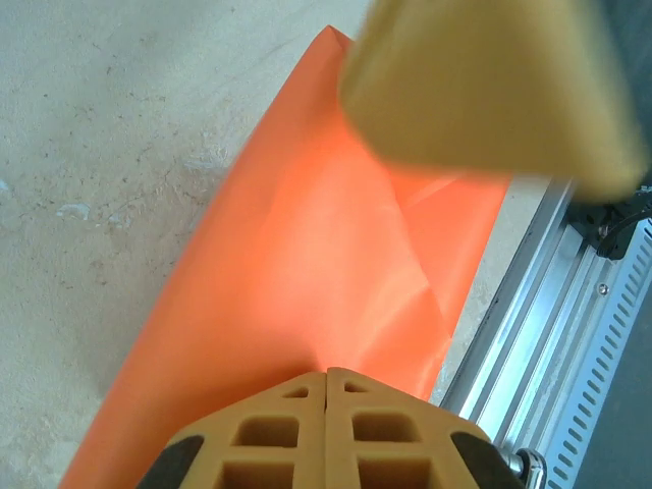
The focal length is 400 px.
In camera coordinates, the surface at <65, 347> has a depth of 20.2 cm.
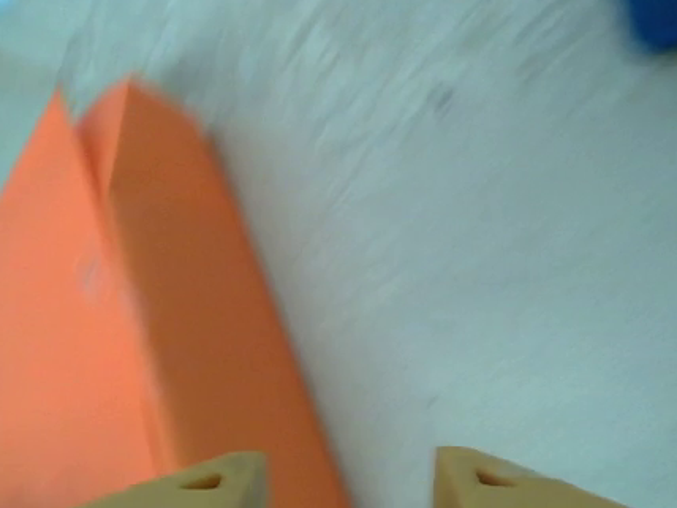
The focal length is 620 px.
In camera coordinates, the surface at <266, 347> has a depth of 24.8 cm.
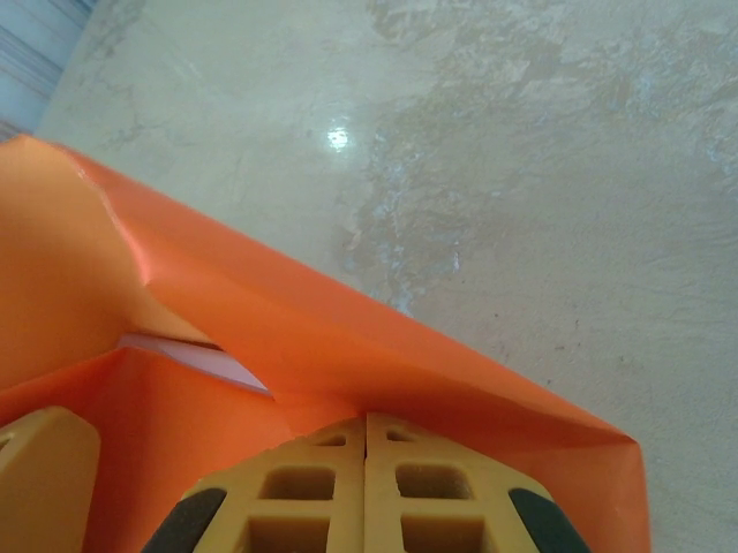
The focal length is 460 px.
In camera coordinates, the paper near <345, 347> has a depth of 7.6 cm.
